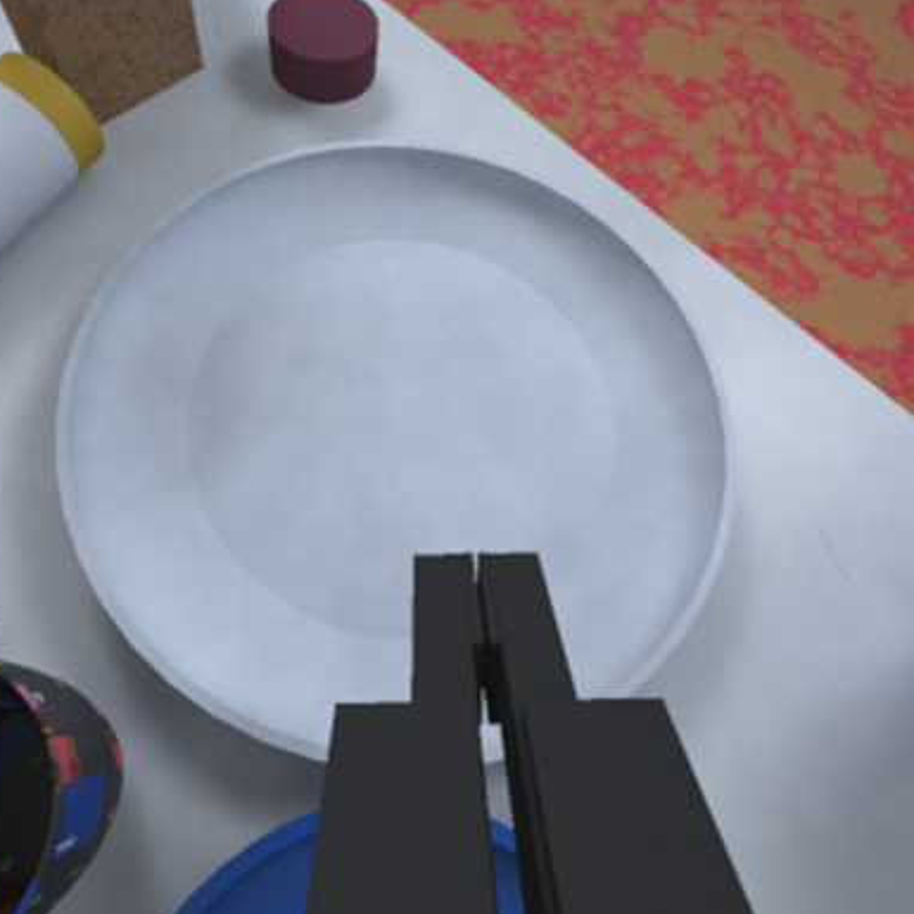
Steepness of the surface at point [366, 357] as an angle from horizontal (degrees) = 0
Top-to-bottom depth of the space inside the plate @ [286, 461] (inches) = 0.7
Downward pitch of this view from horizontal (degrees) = 68
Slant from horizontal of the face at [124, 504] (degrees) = 25
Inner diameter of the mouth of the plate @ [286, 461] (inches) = 8.4
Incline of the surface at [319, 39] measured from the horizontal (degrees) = 0
